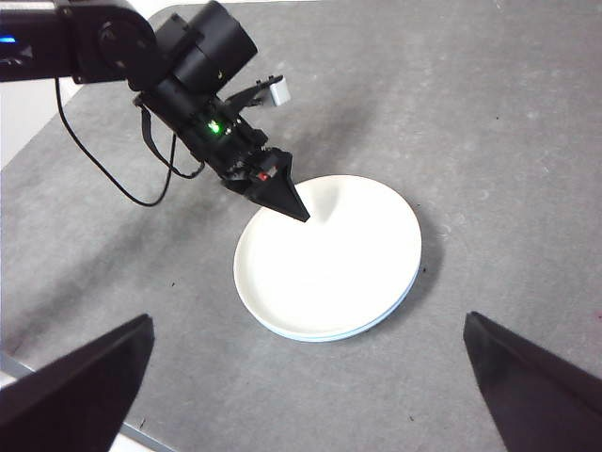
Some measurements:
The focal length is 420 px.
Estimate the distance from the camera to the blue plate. 40.9 centimetres
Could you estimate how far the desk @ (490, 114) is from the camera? 55.4 centimetres
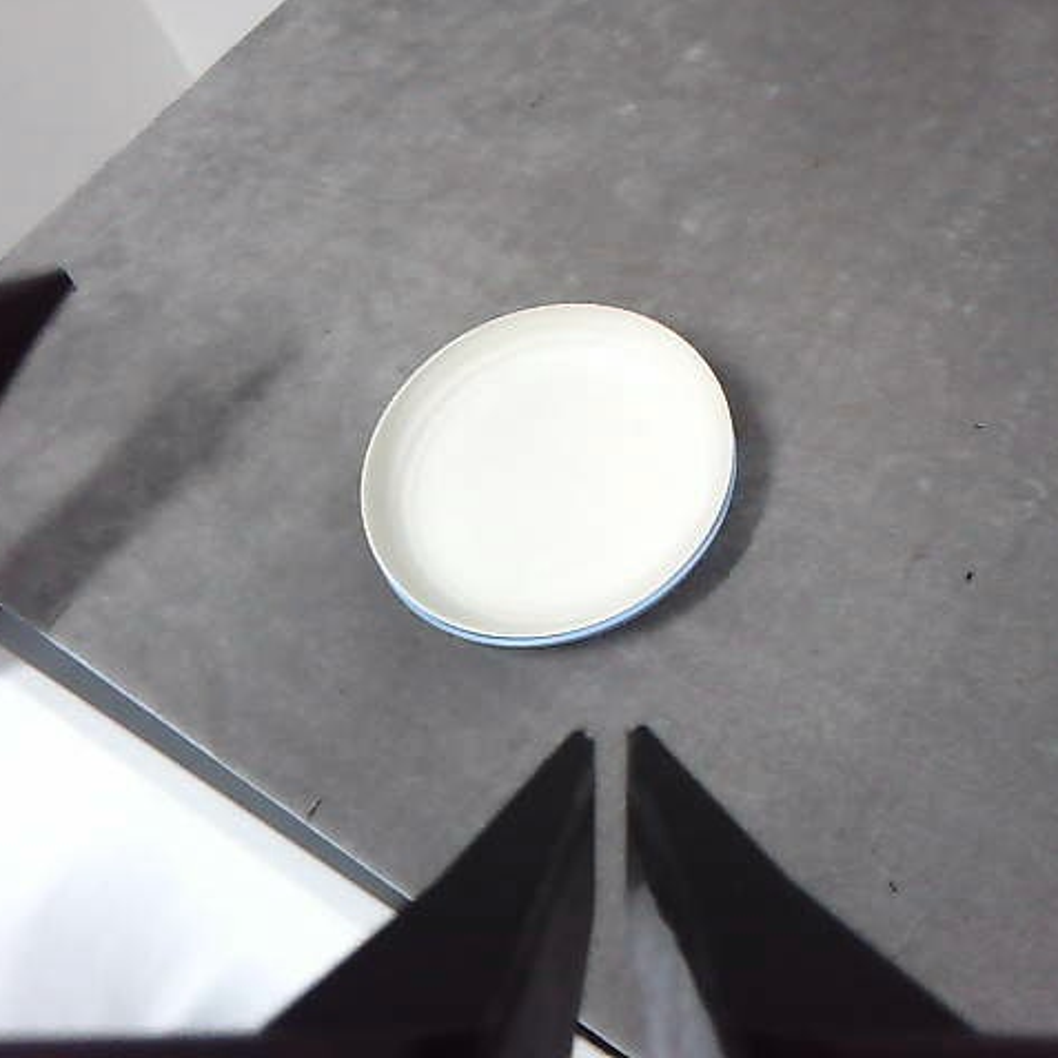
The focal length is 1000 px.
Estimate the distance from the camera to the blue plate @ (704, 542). 48.3 centimetres
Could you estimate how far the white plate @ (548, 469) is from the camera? 54.8 centimetres
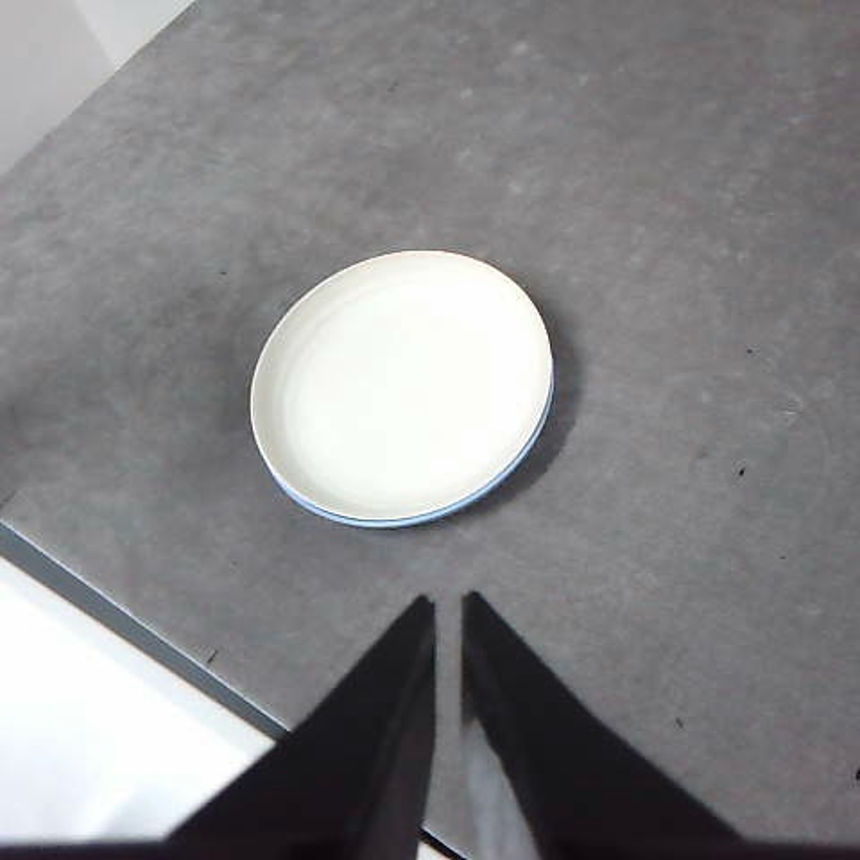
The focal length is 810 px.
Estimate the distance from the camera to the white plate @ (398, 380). 54.9 centimetres
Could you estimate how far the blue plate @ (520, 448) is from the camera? 48.0 centimetres
